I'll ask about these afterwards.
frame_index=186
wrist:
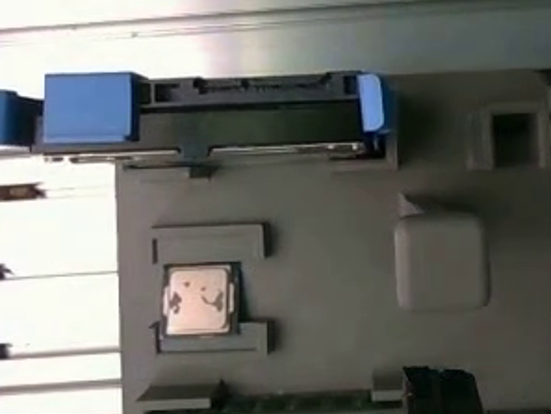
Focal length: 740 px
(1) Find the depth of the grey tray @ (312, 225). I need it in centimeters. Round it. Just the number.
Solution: 37
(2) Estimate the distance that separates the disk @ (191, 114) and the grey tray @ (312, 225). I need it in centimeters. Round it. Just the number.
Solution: 16
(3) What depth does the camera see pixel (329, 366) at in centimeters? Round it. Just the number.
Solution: 37
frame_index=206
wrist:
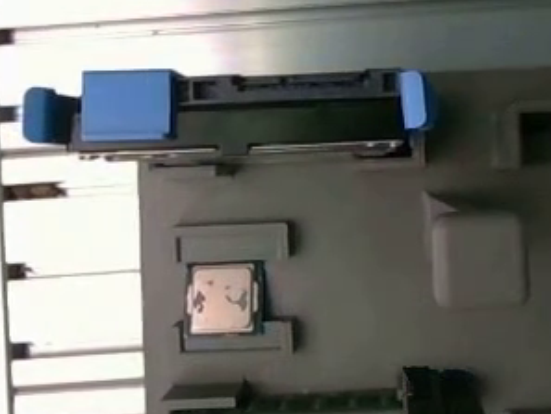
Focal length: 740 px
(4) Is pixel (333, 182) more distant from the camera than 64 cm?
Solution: No.
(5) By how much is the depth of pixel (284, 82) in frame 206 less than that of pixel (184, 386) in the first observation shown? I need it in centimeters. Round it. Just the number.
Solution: 16
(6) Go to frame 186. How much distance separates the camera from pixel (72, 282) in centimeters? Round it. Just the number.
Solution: 40
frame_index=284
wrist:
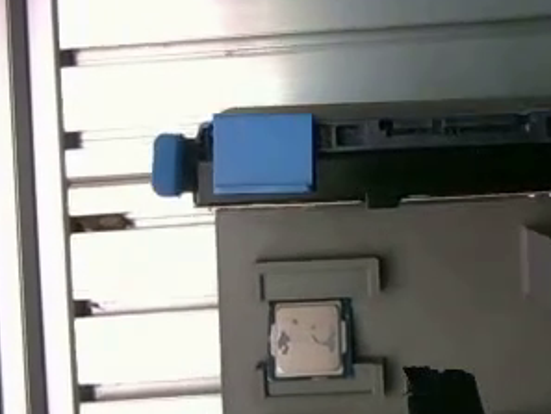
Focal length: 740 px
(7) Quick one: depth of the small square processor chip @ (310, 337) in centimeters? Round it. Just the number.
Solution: 34
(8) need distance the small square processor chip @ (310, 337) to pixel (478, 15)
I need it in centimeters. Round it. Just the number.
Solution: 17
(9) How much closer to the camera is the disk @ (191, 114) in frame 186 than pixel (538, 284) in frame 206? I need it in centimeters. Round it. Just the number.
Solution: 13
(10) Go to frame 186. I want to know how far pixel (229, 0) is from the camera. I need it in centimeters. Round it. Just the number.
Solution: 38
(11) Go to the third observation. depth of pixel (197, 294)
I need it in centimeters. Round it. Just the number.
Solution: 36
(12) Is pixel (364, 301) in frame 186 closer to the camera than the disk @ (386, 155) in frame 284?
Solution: No.
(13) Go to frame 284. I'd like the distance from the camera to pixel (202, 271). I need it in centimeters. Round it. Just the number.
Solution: 36
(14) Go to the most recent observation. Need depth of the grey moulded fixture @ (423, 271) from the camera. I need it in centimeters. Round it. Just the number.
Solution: 34
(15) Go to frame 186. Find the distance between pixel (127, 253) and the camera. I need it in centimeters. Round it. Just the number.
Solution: 38
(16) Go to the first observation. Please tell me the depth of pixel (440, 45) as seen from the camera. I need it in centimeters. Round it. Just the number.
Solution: 36
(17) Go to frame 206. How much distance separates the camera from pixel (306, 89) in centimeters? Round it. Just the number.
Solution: 22
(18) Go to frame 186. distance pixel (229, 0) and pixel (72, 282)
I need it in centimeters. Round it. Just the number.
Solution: 16
